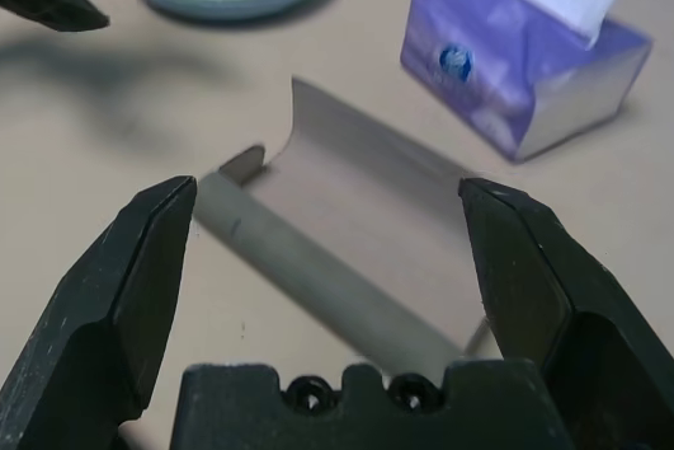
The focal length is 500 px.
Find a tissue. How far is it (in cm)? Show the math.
Pixel: (513, 41)
Opposite edges: (407, 26), (637, 74)
Size in the image = √((637 − 407)² + (74 − 26)²) = 235 px
Actual size ≈ 14.3 cm
Distance = focal length × actual size / size in the image = 500 × 14.3 / 235 = 30.4 cm
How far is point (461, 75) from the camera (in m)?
0.311
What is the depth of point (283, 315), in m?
0.232
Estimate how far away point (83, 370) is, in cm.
7.4
